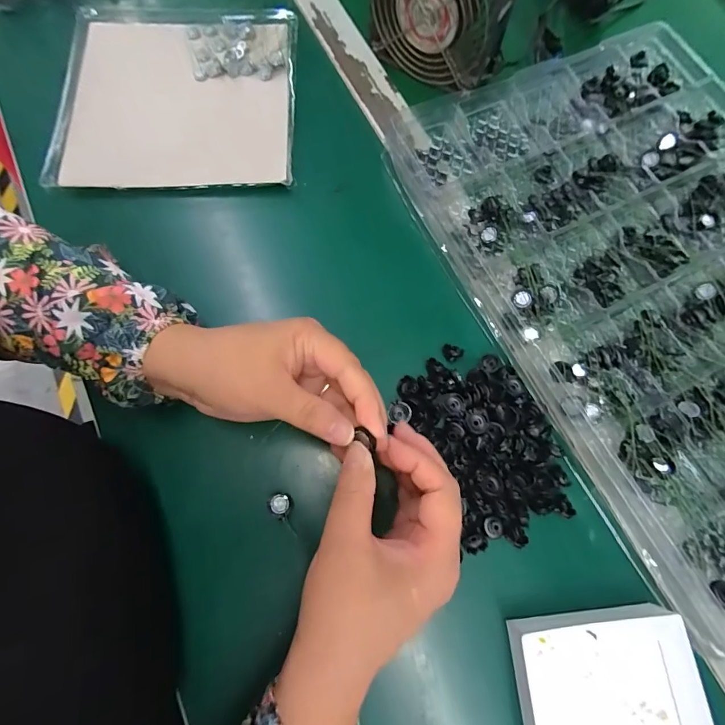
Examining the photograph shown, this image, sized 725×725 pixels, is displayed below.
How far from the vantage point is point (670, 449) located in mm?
268

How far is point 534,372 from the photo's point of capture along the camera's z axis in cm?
30.5

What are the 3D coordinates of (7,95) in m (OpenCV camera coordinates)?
(-0.402, -0.302, 0.453)

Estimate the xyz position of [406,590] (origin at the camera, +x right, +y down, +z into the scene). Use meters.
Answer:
(0.020, 0.101, 0.178)

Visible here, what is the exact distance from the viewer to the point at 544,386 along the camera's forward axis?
30.3cm

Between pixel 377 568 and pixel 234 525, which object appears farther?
pixel 234 525

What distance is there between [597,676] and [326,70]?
52.6 centimetres

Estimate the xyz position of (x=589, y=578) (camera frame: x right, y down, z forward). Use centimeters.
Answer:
(15.1, 14.3, 26.5)

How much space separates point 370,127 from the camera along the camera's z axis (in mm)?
371

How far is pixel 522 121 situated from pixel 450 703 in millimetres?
453

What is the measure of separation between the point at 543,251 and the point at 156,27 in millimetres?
434

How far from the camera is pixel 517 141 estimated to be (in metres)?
0.350

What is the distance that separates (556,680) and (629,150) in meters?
0.419

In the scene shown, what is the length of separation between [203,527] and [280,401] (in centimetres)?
14.3

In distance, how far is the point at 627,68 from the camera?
0.381 m

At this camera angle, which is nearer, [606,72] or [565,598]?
[565,598]

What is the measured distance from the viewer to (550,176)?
0.336 metres

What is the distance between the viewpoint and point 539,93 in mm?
370

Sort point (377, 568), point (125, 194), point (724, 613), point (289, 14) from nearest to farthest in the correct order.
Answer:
point (377, 568) < point (724, 613) < point (125, 194) < point (289, 14)

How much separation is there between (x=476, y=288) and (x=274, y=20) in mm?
338

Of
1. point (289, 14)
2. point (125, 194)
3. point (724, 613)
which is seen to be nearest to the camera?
point (724, 613)

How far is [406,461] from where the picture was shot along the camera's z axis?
0.698ft

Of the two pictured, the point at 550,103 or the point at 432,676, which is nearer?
the point at 432,676
